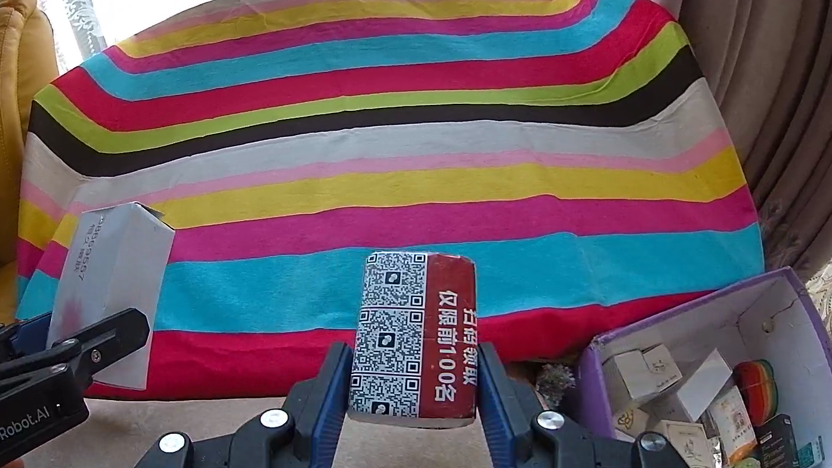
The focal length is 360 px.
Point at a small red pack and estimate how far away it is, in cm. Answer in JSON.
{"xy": [416, 338], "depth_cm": 10.6}
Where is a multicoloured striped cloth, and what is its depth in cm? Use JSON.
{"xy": [392, 159], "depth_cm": 32.3}
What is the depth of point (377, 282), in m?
0.116
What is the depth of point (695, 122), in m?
0.289
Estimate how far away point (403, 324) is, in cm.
10.8
